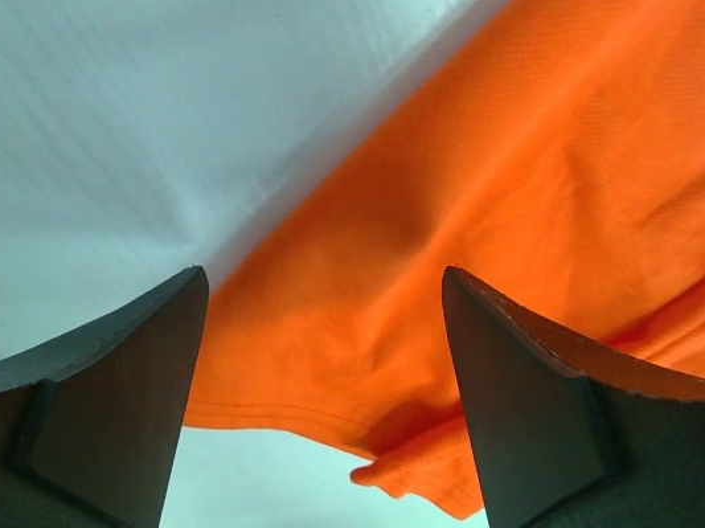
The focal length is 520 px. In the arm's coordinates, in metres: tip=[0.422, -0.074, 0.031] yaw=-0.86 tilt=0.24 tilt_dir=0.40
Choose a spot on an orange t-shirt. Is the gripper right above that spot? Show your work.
Orange t-shirt: at (568, 163)
Where the gripper would land: (319, 249)
Offset right in the image ≈ 0.069 m
Offset up in the image ≈ 0.029 m
Image right, in the arm's axes = (cos(yaw), sin(yaw)) = (cos(-0.86), sin(-0.86)) = (0.652, -0.758)
Image up, in the arm's axes = (-sin(yaw), cos(yaw)) = (0.758, 0.652)
Move = offset right × image right + offset up × image up = 0.069 × (0.652, -0.758) + 0.029 × (0.758, 0.652) = (0.067, -0.033) m
Goal = tip + move = (0.422, -0.074) + (0.067, -0.033) = (0.489, -0.107) m
Distance to move = √(0.067² + (-0.033)²) = 0.075 m
Lined up (within 0.02 m)? 0.075 ≥ 0.02, so no
